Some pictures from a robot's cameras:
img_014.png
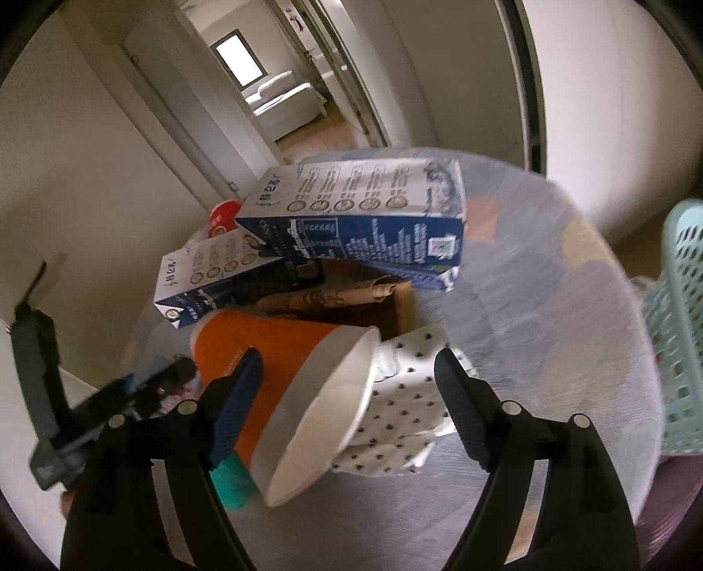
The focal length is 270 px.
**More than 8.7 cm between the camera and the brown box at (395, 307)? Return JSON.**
{"value": true}

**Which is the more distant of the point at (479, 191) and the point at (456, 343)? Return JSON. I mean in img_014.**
{"value": "point at (479, 191)"}

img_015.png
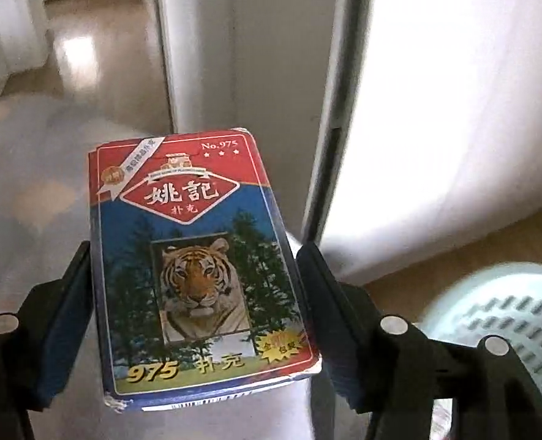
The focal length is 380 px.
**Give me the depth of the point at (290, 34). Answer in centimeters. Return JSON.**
{"value_cm": 60.5}

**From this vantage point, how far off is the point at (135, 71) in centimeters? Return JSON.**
{"value_cm": 189.8}

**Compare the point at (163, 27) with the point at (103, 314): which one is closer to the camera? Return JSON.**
{"value": "point at (103, 314)"}

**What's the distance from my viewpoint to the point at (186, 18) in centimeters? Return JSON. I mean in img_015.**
{"value_cm": 87.3}

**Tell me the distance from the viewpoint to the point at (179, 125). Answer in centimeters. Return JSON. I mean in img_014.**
{"value_cm": 157.7}

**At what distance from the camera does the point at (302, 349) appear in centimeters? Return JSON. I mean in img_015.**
{"value_cm": 9.6}

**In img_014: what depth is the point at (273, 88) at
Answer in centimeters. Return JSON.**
{"value_cm": 337.2}

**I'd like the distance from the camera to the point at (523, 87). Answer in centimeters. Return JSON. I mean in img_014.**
{"value_cm": 30.4}

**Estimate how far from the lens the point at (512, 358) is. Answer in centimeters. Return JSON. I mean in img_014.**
{"value_cm": 12.2}

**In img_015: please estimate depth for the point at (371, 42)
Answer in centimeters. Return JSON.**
{"value_cm": 41.5}

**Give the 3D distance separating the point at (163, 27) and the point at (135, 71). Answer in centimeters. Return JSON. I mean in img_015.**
{"value_cm": 116.6}

